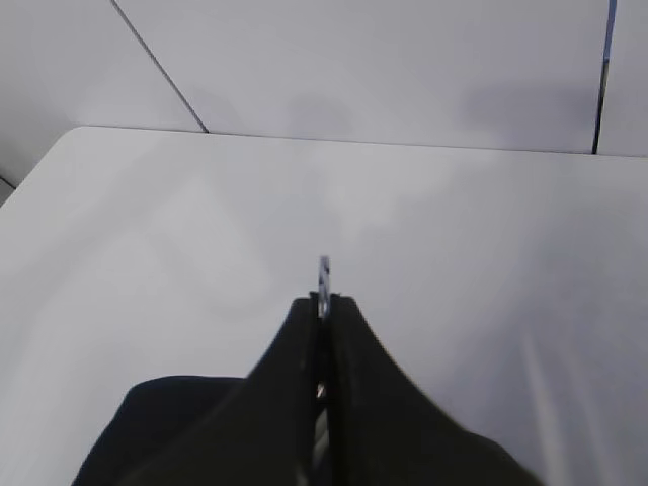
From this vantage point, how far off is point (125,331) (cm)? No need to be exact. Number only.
45
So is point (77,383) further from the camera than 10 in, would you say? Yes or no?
yes
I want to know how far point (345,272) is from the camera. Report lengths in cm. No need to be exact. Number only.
41
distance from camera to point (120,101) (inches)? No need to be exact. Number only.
24
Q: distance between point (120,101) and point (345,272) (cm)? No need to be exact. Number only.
38
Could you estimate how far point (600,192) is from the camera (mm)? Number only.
380
